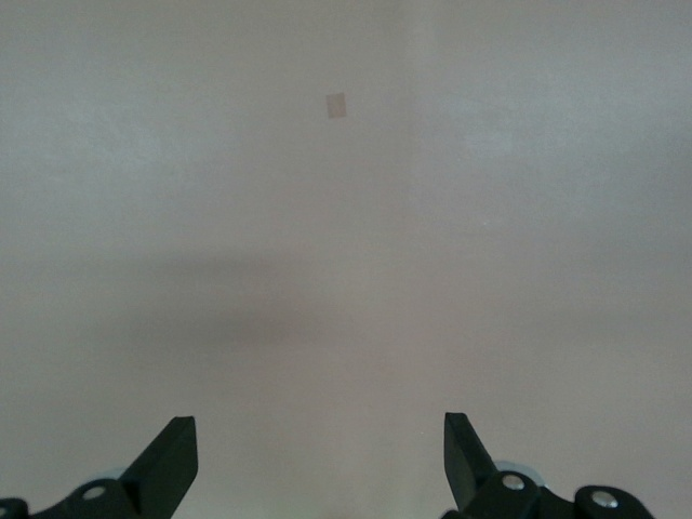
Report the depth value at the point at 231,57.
approximately 52.3 cm

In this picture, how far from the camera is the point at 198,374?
approximately 60.5 cm

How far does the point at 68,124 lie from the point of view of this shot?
approximately 54.7 cm

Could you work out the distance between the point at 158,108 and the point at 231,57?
approximately 11.6 cm

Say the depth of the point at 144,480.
approximately 11.4 cm

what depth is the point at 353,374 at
approximately 59.5 cm

